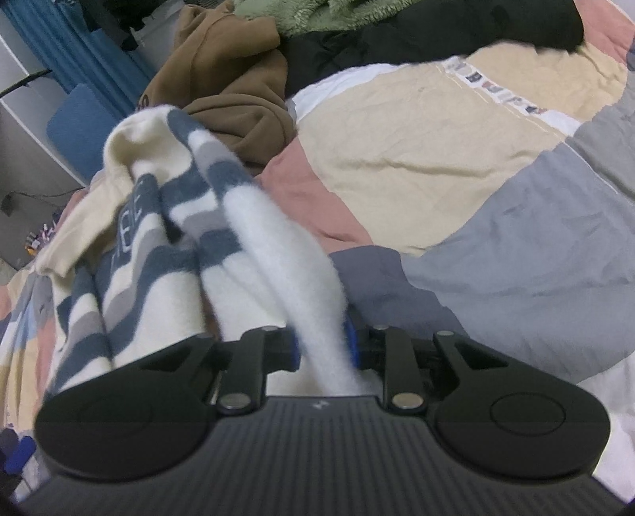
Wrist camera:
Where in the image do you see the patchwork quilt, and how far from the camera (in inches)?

(457, 167), 7.7 in

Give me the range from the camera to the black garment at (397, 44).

11.8 in

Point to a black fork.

not found

